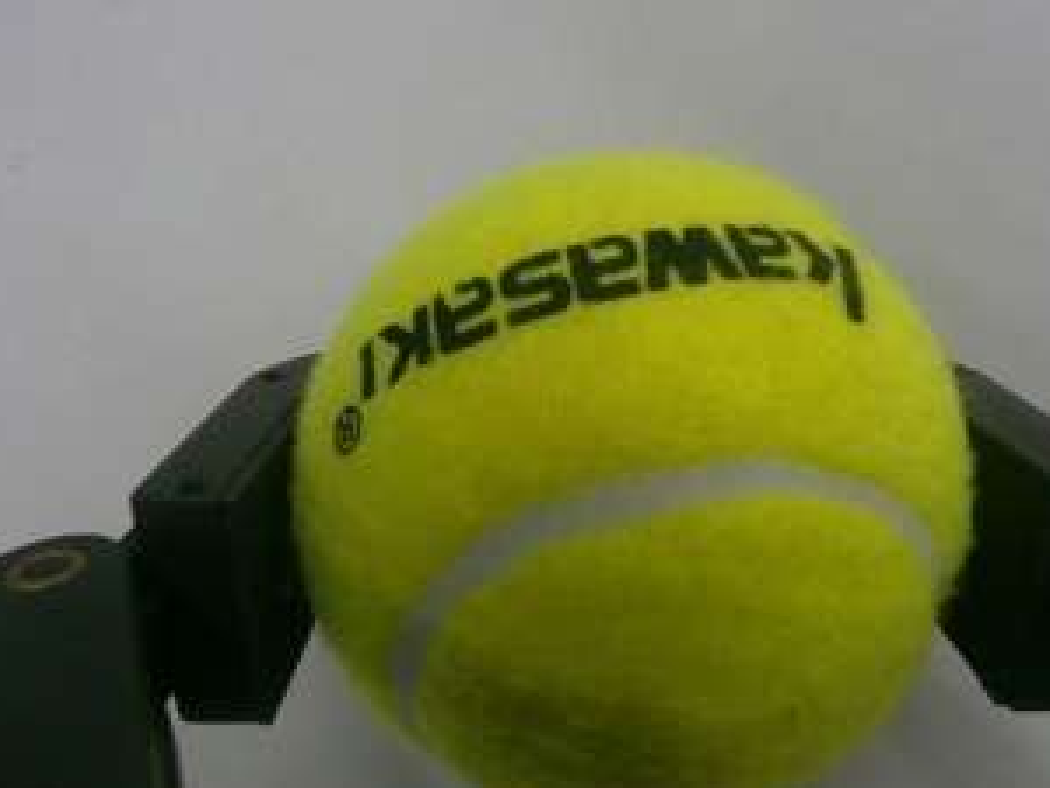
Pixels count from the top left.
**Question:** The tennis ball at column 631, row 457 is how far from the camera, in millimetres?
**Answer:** 55 millimetres.

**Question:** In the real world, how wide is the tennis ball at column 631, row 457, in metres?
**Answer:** 0.058 metres.

